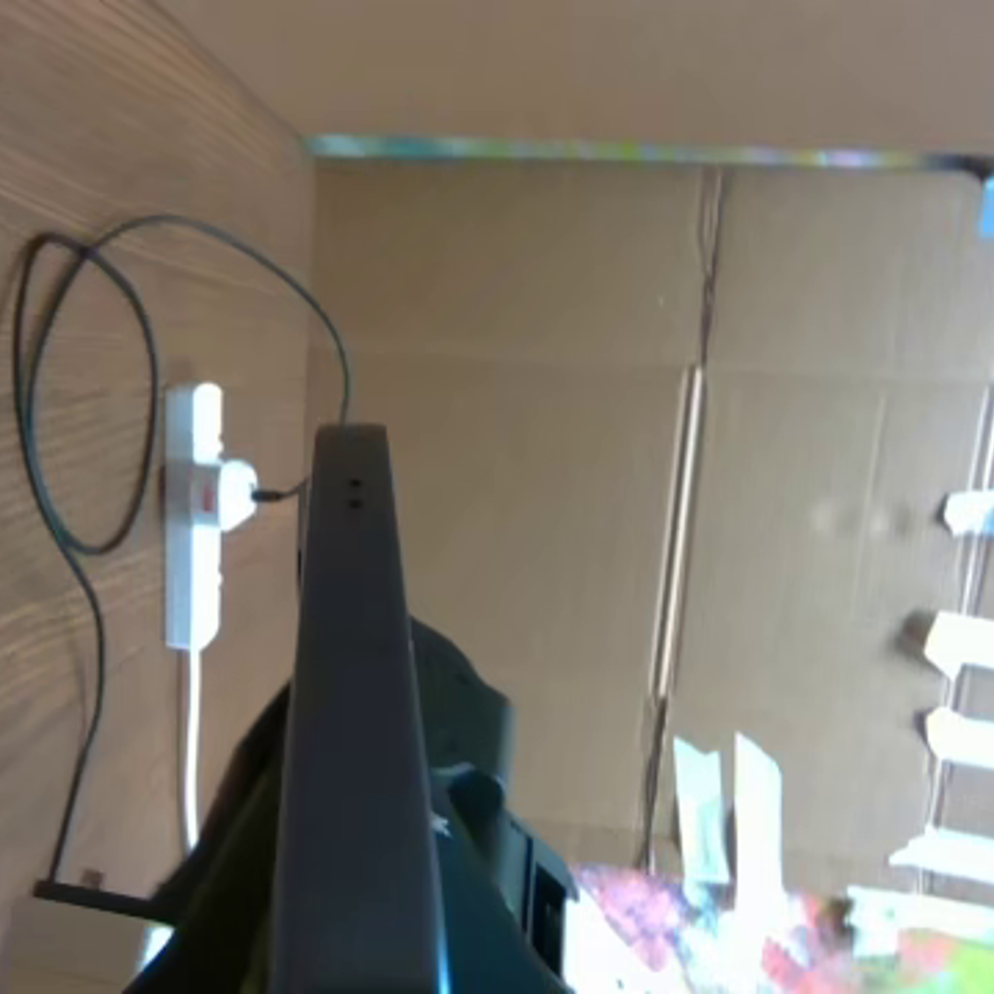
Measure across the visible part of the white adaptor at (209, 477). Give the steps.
Actual size ≈ 20.7 cm
Edges: (208, 384), (212, 638)
Apparent size = √((212 - 208)² + (638 - 384)²) = 254 px
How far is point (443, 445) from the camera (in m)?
1.046
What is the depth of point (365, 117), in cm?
86.9
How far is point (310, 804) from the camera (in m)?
0.074
